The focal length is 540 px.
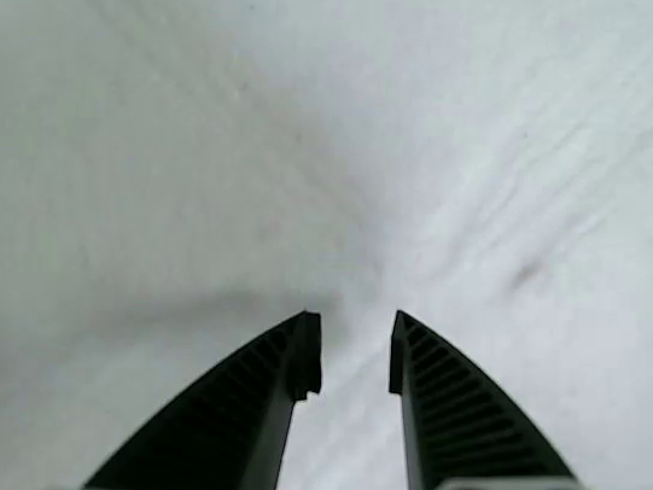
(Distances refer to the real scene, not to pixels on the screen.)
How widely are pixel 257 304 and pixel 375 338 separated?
0.101ft

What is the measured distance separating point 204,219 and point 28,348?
5.1cm

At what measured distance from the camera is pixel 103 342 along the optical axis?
0.433ft

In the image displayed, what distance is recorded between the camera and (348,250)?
137 millimetres

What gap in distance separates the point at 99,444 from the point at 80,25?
0.10m

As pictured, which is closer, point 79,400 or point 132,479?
point 132,479

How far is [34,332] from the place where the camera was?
13.1 centimetres

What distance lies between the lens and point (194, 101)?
0.442 feet

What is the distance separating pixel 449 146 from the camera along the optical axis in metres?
0.14

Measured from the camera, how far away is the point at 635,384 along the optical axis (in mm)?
142

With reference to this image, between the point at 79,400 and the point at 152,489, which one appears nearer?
the point at 152,489

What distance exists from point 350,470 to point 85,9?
129 millimetres

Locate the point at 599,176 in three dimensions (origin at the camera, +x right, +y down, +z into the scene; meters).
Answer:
(0.072, -0.018, 0.142)

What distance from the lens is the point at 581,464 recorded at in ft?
0.46

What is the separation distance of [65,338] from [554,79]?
0.14 meters

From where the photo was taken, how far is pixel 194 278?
0.13m

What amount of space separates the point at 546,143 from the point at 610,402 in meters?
0.07

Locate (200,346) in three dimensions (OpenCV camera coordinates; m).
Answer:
(-0.031, 0.025, 0.133)

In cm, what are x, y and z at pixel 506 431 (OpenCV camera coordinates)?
(3.0, 3.1, 8.9)

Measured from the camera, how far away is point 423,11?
14.0 cm

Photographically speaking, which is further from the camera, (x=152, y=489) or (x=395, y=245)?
(x=395, y=245)
